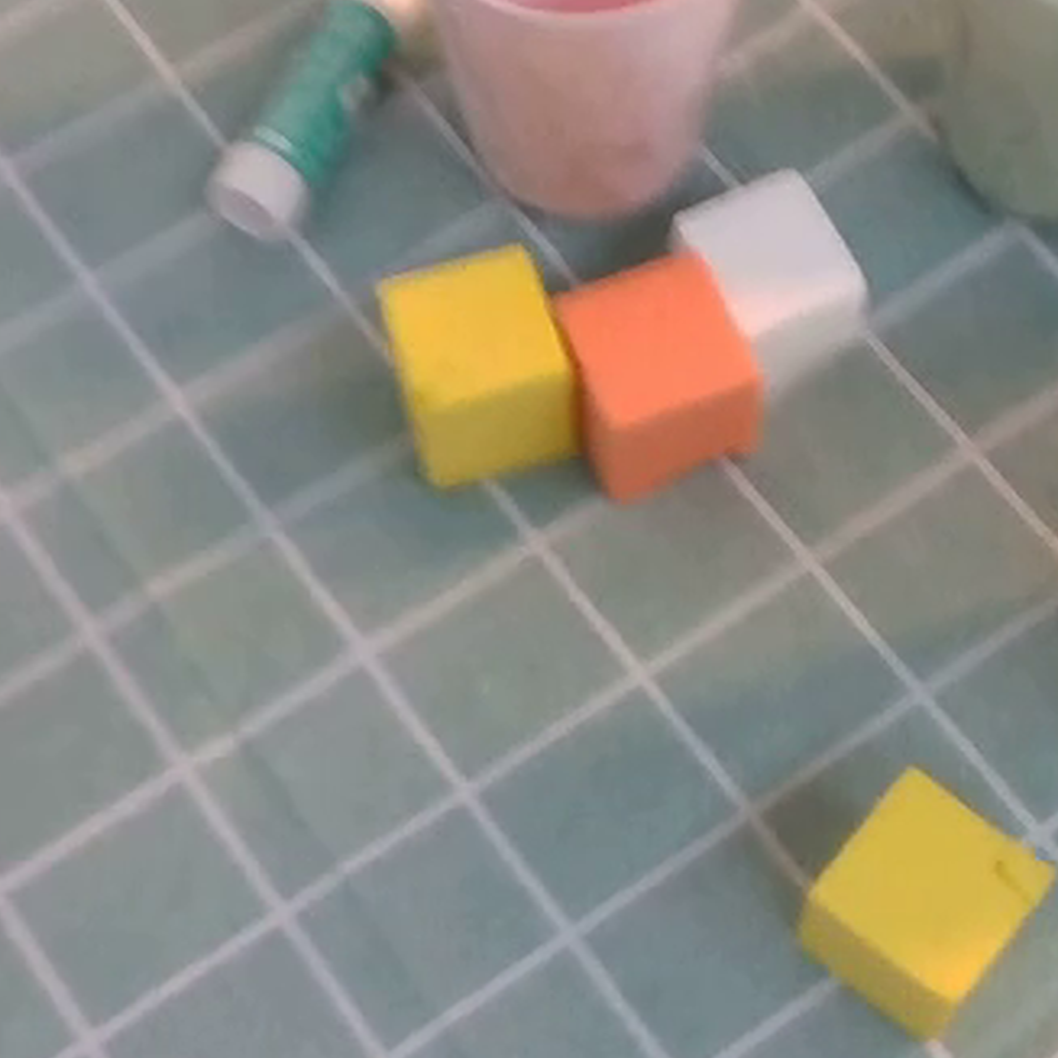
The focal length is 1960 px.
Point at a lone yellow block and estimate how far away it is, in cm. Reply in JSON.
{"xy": [920, 901], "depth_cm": 37.7}
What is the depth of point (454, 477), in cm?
44.5
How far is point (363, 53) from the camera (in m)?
0.476
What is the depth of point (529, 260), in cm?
42.9
